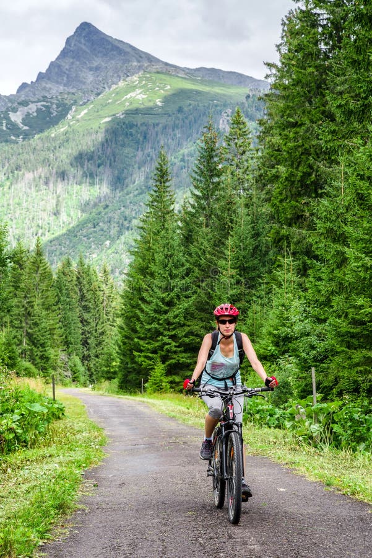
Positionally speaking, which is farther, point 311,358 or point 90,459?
point 311,358

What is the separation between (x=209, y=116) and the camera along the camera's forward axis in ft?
138

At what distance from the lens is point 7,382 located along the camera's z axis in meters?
15.1

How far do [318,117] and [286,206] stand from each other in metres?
4.09

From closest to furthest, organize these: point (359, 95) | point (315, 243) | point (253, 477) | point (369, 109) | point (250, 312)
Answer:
point (253, 477)
point (369, 109)
point (359, 95)
point (315, 243)
point (250, 312)

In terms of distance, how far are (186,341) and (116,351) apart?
14.9 meters

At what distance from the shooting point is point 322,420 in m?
10.0

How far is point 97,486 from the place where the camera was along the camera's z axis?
7.57 meters

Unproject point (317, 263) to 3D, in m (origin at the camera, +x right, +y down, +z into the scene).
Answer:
(3.90, -0.47, 15.34)

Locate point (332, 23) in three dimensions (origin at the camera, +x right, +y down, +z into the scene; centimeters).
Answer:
(650, -1134, 2295)

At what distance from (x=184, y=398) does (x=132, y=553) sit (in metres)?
27.5

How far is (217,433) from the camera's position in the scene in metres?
6.03

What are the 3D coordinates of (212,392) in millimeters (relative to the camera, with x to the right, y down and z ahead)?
(298, 1272, 5773)

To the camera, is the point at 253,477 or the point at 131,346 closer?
the point at 253,477

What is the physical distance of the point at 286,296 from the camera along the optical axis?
61.5 ft

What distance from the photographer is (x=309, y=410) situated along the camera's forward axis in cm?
1012

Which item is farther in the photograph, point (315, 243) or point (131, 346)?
point (131, 346)

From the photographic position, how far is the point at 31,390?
676 inches

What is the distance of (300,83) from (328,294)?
1381 cm

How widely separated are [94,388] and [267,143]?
159ft

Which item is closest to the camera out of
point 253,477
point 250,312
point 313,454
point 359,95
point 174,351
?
point 253,477

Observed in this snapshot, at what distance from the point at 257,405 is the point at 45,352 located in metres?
60.5

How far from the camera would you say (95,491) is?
283 inches
